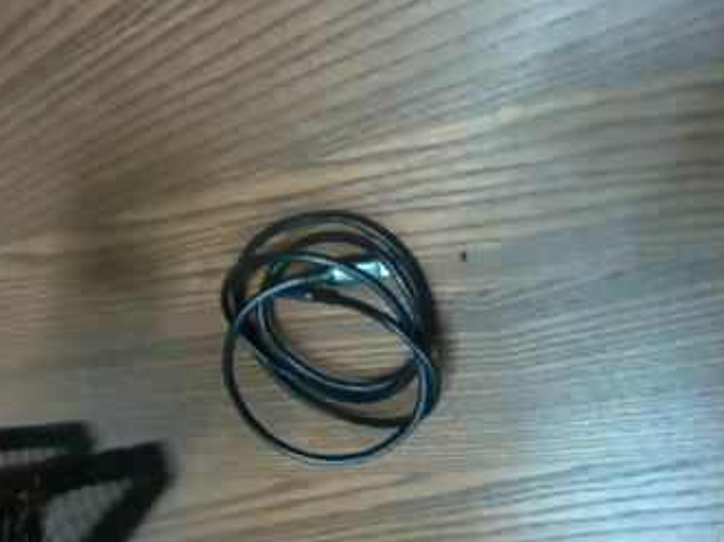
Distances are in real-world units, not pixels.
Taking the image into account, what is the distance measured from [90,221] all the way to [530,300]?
0.763 ft

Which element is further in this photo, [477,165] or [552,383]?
[552,383]

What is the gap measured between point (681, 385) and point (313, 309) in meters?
0.167

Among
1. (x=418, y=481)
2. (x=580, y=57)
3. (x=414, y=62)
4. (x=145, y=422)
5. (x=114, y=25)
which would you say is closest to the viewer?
(x=580, y=57)

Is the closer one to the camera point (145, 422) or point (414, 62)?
point (414, 62)

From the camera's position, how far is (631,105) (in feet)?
0.846

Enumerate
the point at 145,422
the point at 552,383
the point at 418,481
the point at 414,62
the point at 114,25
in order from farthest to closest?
the point at 145,422 > the point at 418,481 > the point at 114,25 > the point at 552,383 > the point at 414,62

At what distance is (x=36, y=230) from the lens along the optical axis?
39.7 cm

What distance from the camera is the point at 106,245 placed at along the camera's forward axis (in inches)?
15.02

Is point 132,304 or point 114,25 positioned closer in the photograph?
point 114,25

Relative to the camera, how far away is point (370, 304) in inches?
12.95

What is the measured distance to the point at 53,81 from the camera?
0.357 m

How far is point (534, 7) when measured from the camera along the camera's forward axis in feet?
0.849

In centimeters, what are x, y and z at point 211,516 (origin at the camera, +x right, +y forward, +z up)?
(-8.9, 42.7, -14.7)

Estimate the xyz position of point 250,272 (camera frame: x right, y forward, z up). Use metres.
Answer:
(-0.054, 0.351, -0.001)

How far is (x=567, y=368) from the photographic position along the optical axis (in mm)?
305

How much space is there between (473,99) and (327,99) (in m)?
0.064

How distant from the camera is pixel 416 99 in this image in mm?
288

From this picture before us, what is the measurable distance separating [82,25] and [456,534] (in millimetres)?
309

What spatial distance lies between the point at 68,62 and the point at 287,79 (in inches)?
4.69

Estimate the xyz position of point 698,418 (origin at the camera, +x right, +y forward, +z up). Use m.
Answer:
(0.141, 0.290, -0.062)

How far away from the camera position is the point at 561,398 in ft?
1.019

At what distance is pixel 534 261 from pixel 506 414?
77mm
